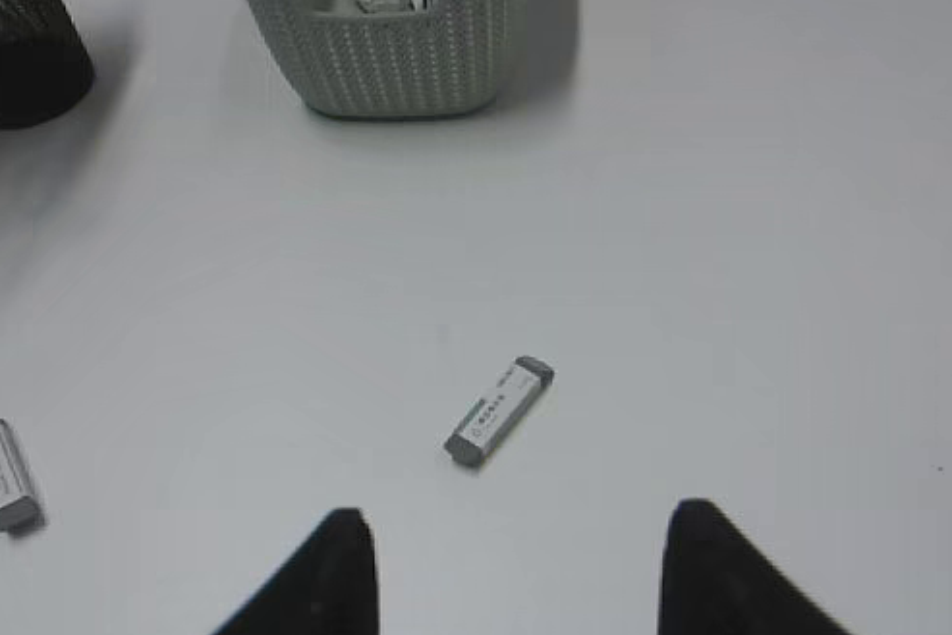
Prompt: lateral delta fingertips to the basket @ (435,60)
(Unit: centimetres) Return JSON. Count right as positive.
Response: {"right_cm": -3.7}

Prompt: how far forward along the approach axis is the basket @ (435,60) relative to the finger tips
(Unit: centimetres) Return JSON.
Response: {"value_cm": 41.8}

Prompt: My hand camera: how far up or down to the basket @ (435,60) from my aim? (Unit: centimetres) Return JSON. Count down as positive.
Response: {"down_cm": -2.1}

